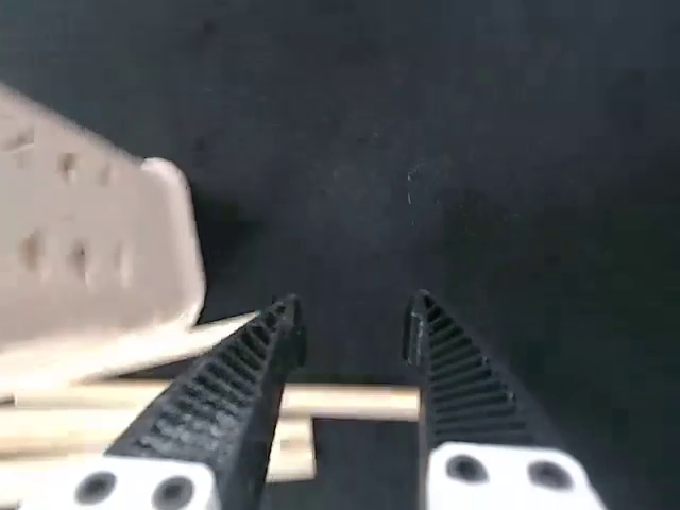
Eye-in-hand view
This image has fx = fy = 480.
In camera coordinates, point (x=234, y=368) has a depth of 10.5 centimetres.
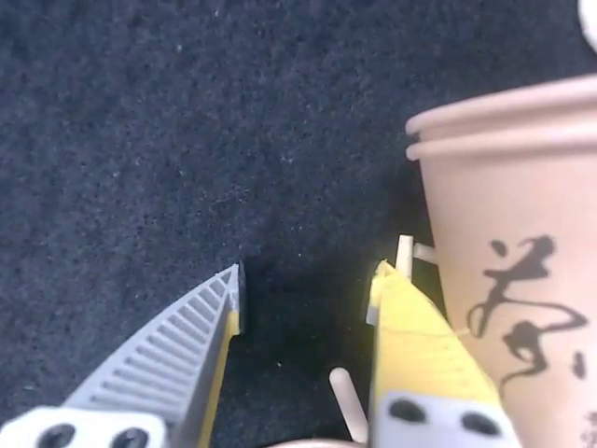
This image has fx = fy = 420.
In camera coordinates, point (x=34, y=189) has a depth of 11.5 centimetres.
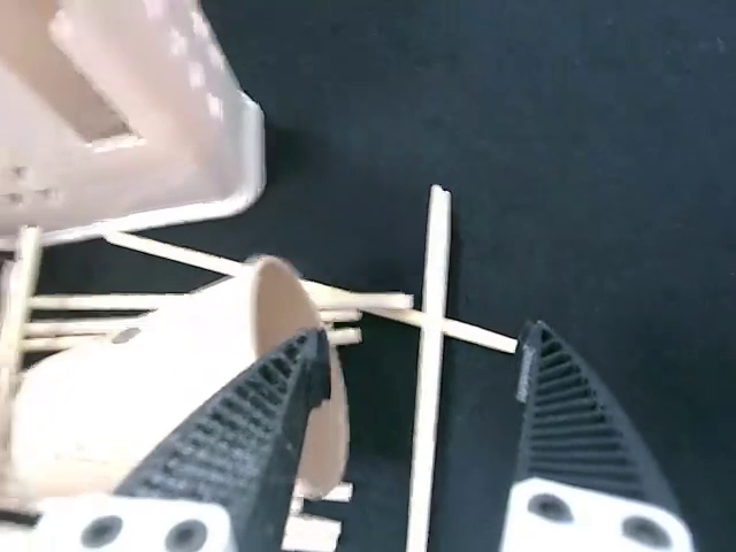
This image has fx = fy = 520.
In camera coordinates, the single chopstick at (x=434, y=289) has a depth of 20.7 centimetres.
